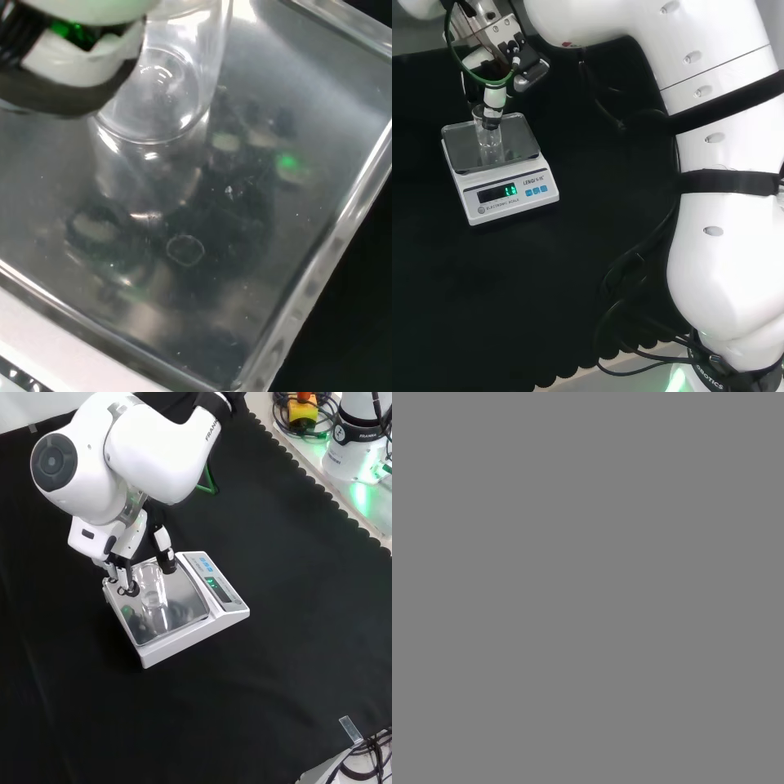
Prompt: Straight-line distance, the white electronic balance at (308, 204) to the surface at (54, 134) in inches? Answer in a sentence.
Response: The surface at (54, 134) lies at a distance from the white electronic balance at (308, 204) of about 4 inches.

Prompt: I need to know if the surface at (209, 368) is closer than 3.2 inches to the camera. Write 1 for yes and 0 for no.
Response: 0

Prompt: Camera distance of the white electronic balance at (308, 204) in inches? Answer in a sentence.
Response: The white electronic balance at (308, 204) sits 7 inches from the camera.

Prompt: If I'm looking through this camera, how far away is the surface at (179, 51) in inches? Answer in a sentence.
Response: From the viewpoint of this photo, the surface at (179, 51) is 8 inches away.

